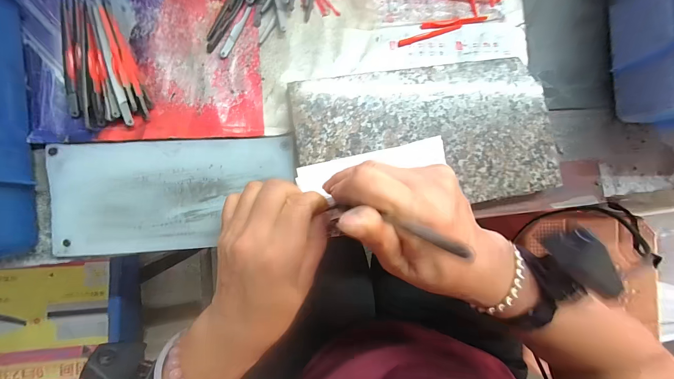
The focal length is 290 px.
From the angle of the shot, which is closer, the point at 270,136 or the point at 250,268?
the point at 250,268

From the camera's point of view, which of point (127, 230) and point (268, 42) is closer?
point (127, 230)

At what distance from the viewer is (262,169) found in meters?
0.26

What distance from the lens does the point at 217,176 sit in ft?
0.83

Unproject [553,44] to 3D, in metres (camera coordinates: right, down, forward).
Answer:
(0.238, -0.159, 0.318)

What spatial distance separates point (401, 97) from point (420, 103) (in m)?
0.02

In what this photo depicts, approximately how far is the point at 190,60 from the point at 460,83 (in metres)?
0.25

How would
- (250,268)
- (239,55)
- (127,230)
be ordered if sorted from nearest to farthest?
(250,268) → (127,230) → (239,55)

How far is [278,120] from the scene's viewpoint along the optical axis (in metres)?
0.27

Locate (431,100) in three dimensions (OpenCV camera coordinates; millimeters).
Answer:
(87, -82, 265)

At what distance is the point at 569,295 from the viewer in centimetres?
20.0

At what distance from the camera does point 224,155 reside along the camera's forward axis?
0.844 feet

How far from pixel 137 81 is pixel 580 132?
43.9 cm

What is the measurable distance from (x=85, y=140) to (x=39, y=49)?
84 millimetres

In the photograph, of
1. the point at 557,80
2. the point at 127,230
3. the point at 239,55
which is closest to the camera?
the point at 127,230

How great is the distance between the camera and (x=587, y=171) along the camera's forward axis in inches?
12.22

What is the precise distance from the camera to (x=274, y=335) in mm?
199

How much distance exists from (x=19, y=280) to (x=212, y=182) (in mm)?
367

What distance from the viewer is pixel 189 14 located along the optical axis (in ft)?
0.87

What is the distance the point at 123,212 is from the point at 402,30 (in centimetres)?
30.6

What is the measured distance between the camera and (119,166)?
244mm

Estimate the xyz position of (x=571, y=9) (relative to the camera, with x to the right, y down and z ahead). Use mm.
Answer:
(258, -198, 318)

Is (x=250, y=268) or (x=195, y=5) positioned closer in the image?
(x=250, y=268)
